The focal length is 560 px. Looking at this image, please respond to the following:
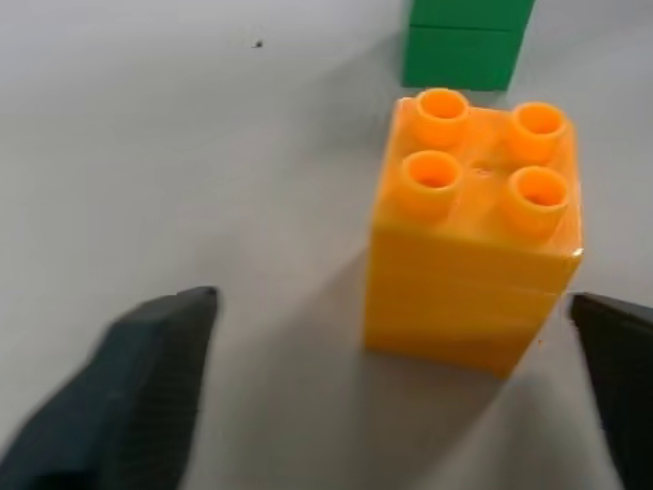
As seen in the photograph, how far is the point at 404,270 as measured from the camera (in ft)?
0.292

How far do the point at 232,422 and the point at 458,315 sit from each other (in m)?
0.044

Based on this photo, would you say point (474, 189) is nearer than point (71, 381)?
No

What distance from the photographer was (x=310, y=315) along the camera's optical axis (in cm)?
11.2

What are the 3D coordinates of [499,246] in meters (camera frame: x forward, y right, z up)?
(0.081, 0.026, 0.000)

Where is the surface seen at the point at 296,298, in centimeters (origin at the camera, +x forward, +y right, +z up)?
(11.5, -0.6, -1.1)

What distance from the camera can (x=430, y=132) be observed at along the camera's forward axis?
92mm

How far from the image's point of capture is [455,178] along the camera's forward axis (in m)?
0.083

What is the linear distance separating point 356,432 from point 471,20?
0.108m

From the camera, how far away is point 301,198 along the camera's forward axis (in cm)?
13.2

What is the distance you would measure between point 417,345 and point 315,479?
0.030m

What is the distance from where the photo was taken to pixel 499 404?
98 mm

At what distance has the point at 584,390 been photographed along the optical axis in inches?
3.86

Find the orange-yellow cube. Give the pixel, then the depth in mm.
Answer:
[477,246], 83 mm

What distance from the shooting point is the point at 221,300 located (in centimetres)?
11.5

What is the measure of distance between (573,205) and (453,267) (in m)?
0.021

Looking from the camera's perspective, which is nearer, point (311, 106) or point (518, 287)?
point (518, 287)

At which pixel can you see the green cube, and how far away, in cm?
[471, 12], 14.3 cm
